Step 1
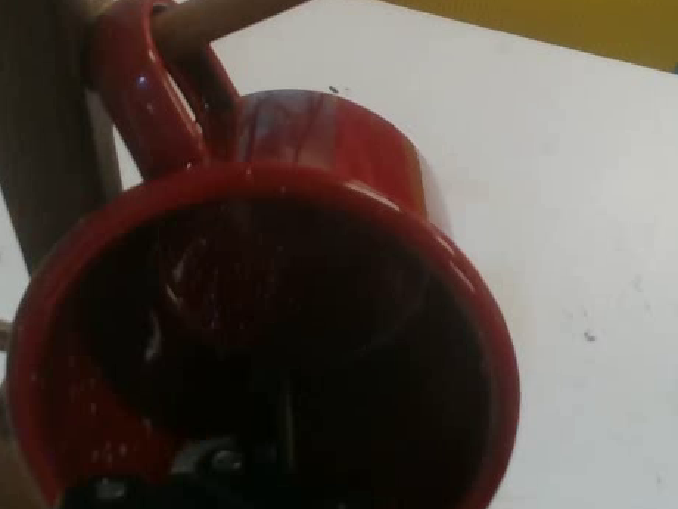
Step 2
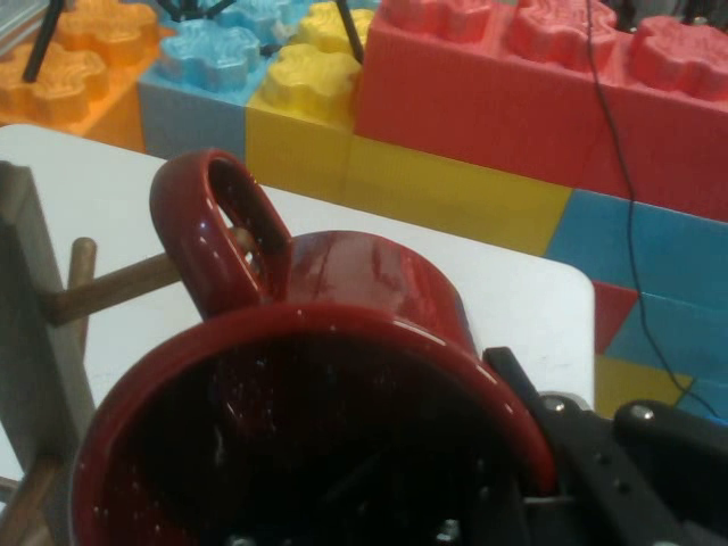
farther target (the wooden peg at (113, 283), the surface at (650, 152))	the surface at (650, 152)
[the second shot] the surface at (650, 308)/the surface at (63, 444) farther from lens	the surface at (650, 308)
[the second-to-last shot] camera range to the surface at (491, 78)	60.8 cm
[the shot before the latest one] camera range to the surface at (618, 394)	47.3 cm
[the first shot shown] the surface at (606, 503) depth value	43.7 cm
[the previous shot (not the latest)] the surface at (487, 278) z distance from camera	51.0 cm
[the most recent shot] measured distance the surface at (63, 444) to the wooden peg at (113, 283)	7.2 cm
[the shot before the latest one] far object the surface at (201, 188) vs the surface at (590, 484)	the surface at (590, 484)
